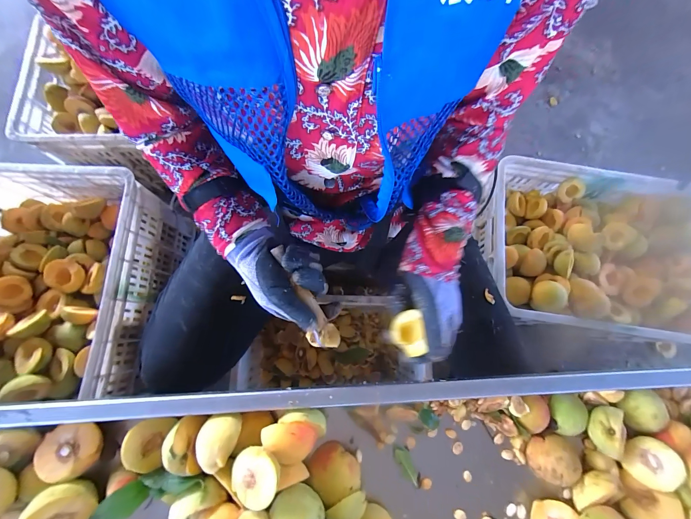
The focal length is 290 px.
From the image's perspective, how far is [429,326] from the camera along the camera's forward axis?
0.34m

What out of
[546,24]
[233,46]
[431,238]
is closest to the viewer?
[233,46]

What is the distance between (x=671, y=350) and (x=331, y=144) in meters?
1.07

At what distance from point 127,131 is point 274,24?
226 mm

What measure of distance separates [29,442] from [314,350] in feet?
1.35

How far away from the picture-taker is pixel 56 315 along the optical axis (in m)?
0.56

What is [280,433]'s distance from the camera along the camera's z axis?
13.28 inches

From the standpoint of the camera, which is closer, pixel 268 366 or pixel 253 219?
pixel 253 219

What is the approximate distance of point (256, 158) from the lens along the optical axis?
27.4 cm

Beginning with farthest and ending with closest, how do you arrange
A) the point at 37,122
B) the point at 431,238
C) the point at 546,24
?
1. the point at 37,122
2. the point at 431,238
3. the point at 546,24

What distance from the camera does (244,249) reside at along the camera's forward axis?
0.35m

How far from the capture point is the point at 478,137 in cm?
34.9

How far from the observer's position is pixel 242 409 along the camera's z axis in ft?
1.15

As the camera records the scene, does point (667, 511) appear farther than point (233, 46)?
Yes

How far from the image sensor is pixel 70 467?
0.34 m

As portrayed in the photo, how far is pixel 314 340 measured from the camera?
1.177 feet

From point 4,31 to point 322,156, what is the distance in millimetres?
1305

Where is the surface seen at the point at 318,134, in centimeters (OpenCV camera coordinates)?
(-2.7, -12.2, 28.7)

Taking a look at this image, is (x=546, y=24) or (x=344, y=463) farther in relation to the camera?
(x=344, y=463)

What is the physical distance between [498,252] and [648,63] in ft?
5.01

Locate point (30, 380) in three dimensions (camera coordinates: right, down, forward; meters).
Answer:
(-0.536, 0.206, 0.499)

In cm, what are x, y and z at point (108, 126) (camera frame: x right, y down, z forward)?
(-51.5, -28.8, 63.8)

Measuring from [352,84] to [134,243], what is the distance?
1.840 ft
